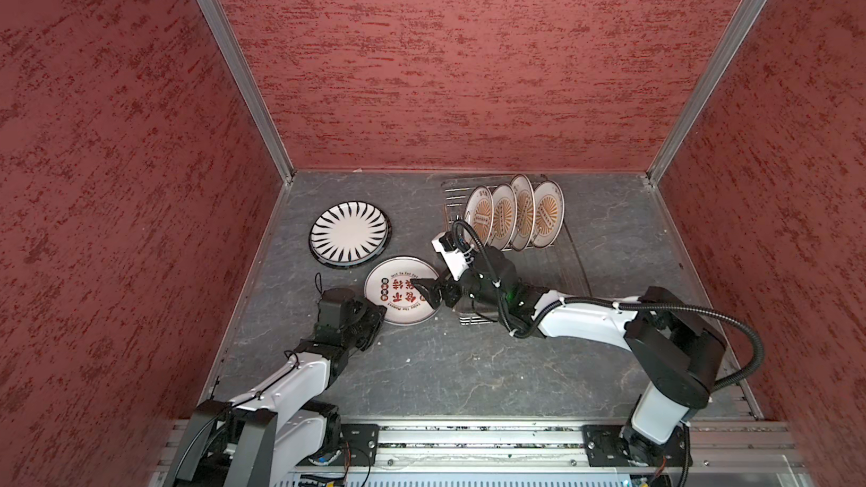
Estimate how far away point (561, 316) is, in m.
0.596
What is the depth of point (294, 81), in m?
1.030
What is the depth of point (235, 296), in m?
0.998
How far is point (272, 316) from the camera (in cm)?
93.1
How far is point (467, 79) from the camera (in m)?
1.020
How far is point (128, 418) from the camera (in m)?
0.659
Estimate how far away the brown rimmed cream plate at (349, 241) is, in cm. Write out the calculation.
Real size ≈ 22.7 cm
Edges: (307, 241), (391, 241)
Size in pixels = 391 − 307 = 84 px
Focal length ≈ 380 px
Depth = focal length × real size / size in pixels = 380 × 22.7 / 84 = 102.7 cm
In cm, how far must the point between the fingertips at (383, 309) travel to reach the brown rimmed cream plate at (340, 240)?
24.6
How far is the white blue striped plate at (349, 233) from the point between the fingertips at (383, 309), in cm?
26.0
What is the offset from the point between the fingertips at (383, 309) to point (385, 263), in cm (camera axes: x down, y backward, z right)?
-9.8, -8.4, -1.0
